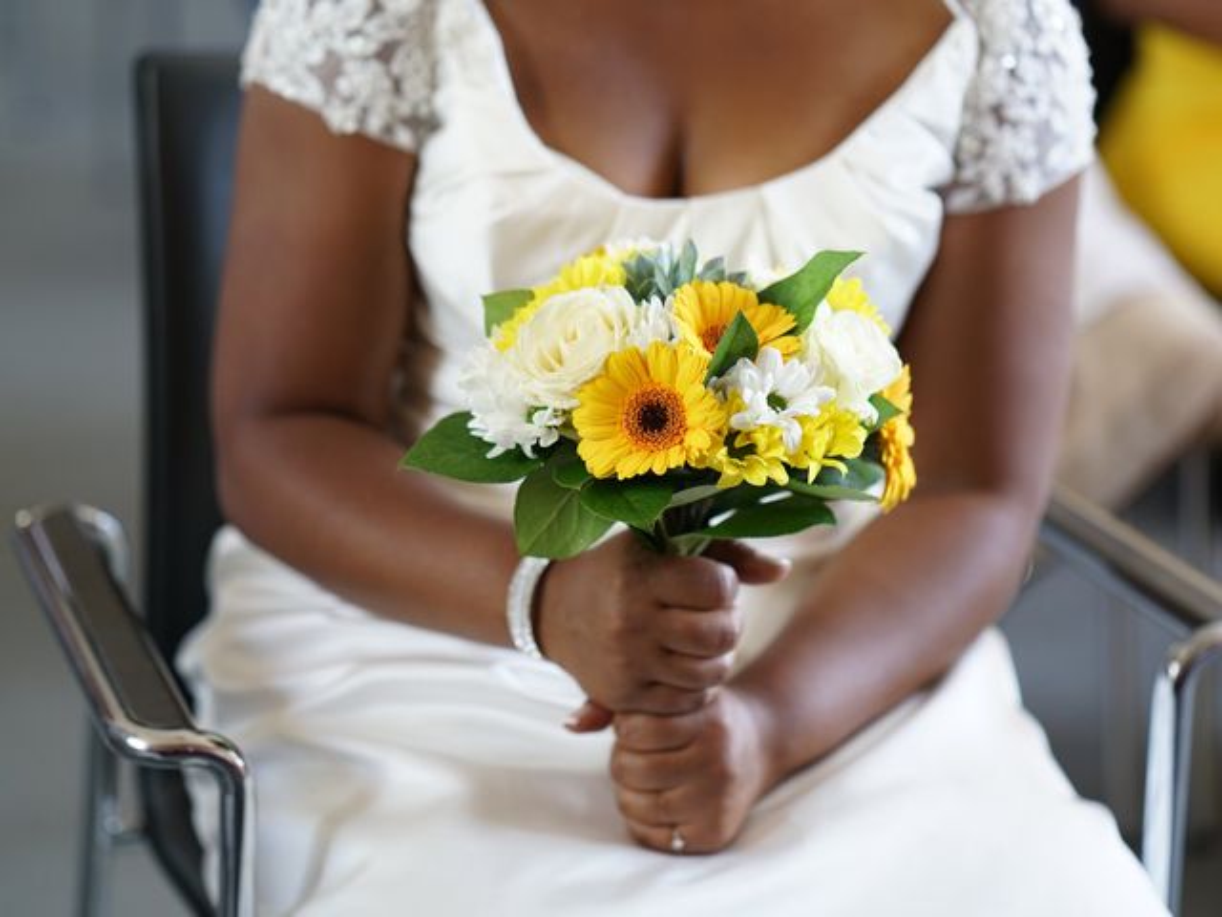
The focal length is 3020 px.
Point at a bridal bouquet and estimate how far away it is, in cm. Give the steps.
Pixel: (680, 404)
Opposite edges: (413, 446), (909, 392)
Apparent span = √((909 - 413)² + (446 - 392)²) = 499 px
Actual span ≈ 23.3 cm
Distance from the camera = focal length · actual span / apparent span = 3020 · 23.3 / 499 = 141.0 cm
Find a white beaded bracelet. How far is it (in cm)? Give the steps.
Pixel: (524, 604)
Opposite edges: (522, 650), (527, 558)
Apparent span = √((527 - 522)² + (650 - 558)²) = 92 px
Actual span ≈ 4.9 cm
Distance from the camera = focal length · actual span / apparent span = 3020 · 4.9 / 92 = 160.8 cm
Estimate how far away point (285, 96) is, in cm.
178.2
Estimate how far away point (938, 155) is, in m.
1.806
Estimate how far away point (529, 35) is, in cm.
181.3
